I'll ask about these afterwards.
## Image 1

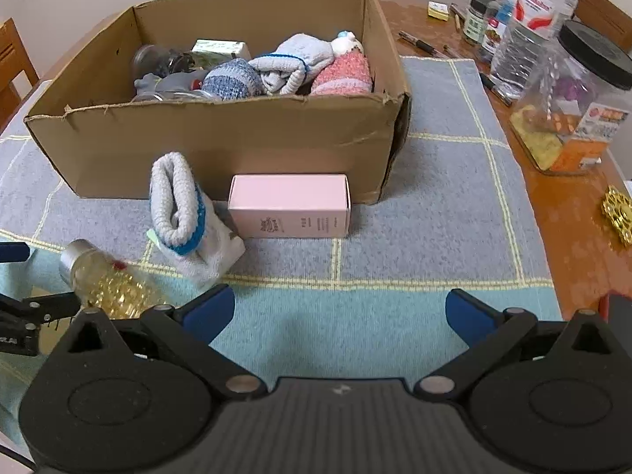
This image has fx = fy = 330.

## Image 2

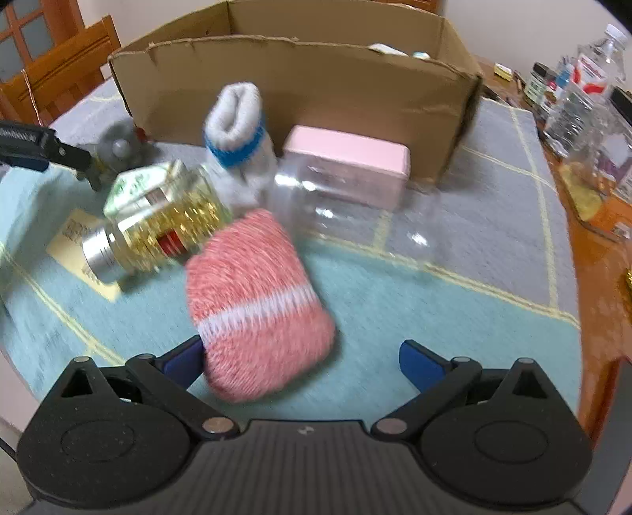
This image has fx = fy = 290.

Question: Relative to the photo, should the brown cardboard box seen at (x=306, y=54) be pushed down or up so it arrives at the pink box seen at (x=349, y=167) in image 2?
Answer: down

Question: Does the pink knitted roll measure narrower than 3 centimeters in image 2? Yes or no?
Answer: No.

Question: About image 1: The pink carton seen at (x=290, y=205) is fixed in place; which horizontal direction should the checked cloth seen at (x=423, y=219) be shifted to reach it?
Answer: left

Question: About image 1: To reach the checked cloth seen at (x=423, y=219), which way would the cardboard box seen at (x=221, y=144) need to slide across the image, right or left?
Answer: right

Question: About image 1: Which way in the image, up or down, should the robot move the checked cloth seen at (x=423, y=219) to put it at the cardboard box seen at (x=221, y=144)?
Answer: up

